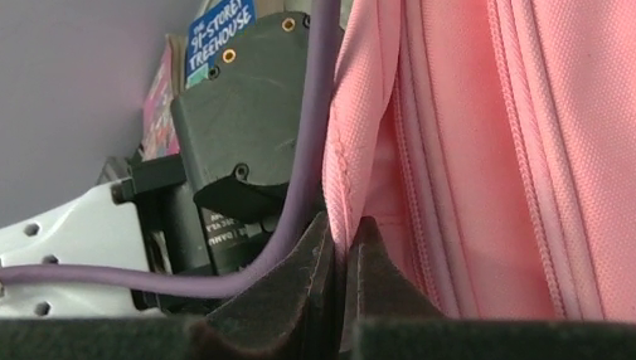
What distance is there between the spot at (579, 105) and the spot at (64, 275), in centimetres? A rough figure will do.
Just about 19 cm.

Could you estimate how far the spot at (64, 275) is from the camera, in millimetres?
The camera is 219 mm from the spot at (64, 275).

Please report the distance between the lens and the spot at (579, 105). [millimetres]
131 mm or so.

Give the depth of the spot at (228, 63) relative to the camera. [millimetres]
Close to 171 mm.

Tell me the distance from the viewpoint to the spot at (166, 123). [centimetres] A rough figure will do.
62 cm, roughly.

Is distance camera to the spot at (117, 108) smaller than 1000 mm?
Yep.

